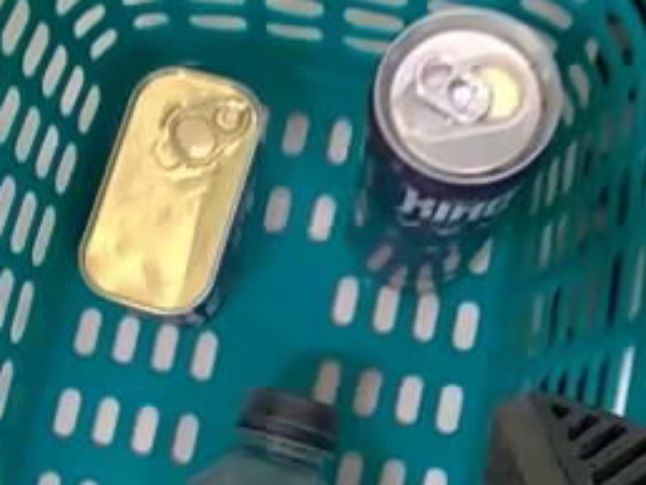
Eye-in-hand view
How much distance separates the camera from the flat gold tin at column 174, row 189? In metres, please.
Around 0.394 m.

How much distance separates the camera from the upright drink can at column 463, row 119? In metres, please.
Around 0.287 m.

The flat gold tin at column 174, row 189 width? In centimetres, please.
5.6 cm wide.

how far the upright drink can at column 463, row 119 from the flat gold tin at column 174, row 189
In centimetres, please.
14.3 cm

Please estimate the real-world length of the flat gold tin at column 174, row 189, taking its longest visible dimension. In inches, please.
My estimate is 4.0 in.

